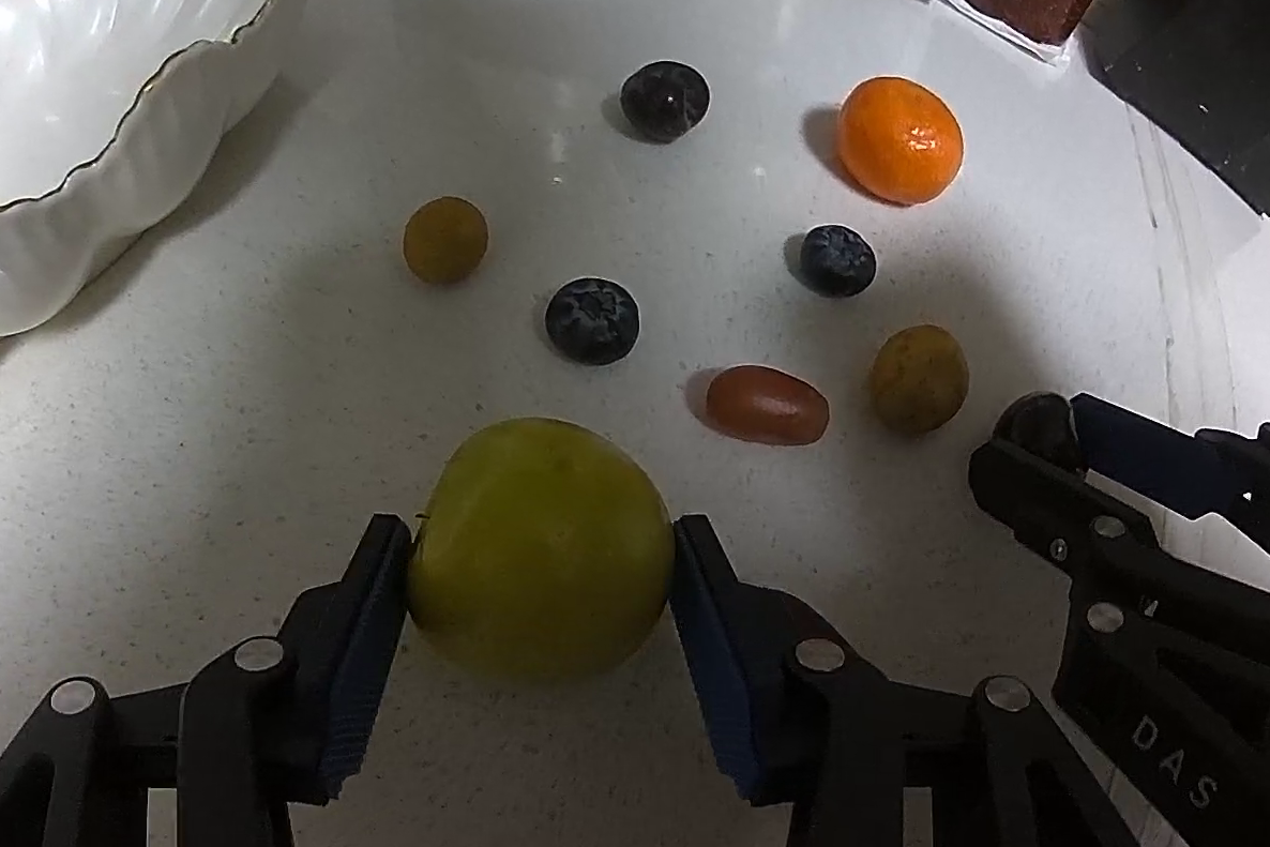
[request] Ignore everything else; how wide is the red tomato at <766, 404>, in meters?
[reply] About 0.017 meters, judging by the image.
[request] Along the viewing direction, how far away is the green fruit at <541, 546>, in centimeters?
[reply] I'd estimate 9.3 centimeters.
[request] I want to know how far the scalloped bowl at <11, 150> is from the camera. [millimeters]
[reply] Close to 211 millimeters.
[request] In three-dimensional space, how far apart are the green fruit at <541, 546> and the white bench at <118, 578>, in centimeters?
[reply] Looks like 11.2 centimeters.
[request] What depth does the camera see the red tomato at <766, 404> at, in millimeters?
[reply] Close to 143 millimeters.
